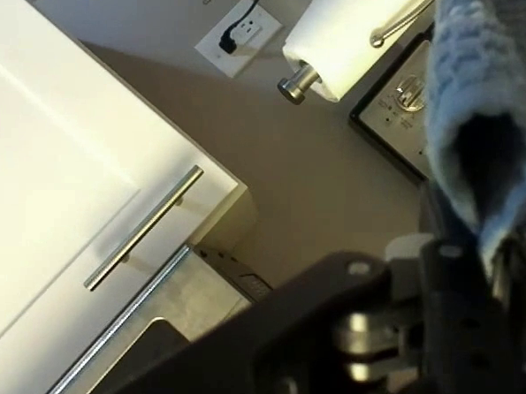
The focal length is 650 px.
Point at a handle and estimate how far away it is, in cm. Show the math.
Pixel: (192, 176)
Opposite edges: (87, 289), (201, 168)
Size in pixels = sqrt((201 - 87)**2 + (289 - 168)**2) = 166 px
Real size ~ 15.6 cm
Depth = focal length * real size / size in pixels = 650 * 15.6 / 166 = 61.1 cm
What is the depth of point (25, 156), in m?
0.66
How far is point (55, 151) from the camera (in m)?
0.66
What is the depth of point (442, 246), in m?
0.13
